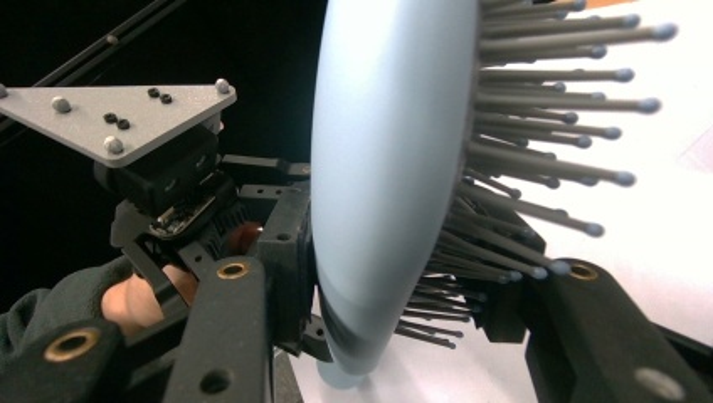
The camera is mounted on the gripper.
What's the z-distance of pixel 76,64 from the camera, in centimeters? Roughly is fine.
~82 cm.
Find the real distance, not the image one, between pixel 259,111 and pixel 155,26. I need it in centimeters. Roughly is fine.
~32 cm.
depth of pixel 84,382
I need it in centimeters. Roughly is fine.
~5 cm.
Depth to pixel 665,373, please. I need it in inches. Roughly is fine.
~2 in.
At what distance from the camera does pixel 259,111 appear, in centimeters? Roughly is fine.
~107 cm.
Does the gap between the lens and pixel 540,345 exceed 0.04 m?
Yep.
